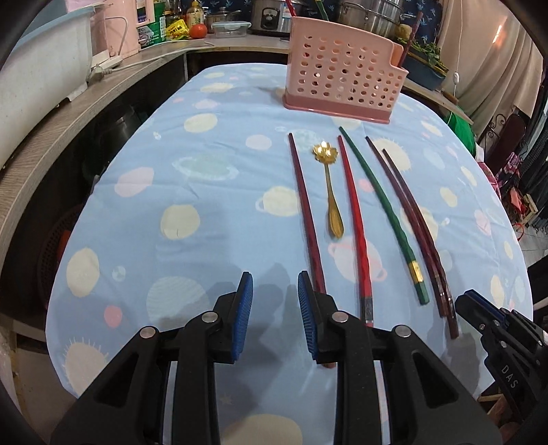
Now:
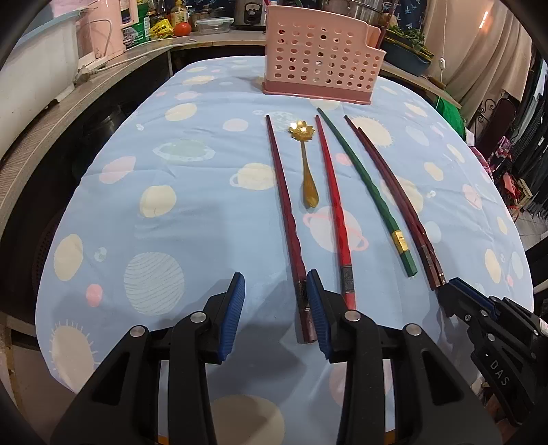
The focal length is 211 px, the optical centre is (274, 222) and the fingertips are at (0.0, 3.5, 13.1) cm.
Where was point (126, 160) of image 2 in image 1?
[144, 172]
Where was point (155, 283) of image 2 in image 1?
[180, 308]
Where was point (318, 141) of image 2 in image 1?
[341, 164]
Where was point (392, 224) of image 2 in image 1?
[409, 253]
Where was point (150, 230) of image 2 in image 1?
[173, 253]
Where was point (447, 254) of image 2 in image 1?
[457, 280]
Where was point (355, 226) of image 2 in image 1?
[376, 257]
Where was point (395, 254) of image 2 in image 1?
[410, 284]
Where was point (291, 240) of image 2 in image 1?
[315, 270]
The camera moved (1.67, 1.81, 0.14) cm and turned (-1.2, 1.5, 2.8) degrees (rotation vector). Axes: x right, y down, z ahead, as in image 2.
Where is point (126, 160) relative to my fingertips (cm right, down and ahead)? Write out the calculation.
Same point in image 1: (144, 172)
Lens distortion: too large to triangulate
Estimated depth ≈ 18.5 cm
Right of the camera ≈ -16.5 cm
Down from the camera ≈ -6.9 cm
Offset = (right, down, depth) - fingertips = (-16.5, -6.9, 18.5) - (0.0, 3.5, 13.1) = (-16.5, -10.4, 5.4) cm
If I closed now, would that point be between the fingertips? no
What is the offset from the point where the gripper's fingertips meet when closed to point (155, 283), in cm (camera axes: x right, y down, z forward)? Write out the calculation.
Same point in image 1: (180, 308)
Lens distortion: too large to triangulate
Estimated depth ≈ 12.3 cm
Right of the camera ≈ -8.2 cm
Down from the camera ≈ 4.2 cm
Offset = (right, down, depth) - fingertips = (-8.2, 4.2, 12.3) - (0.0, 3.5, 13.1) = (-8.2, 0.7, -0.8) cm
If I closed now, would that point be between the fingertips? no
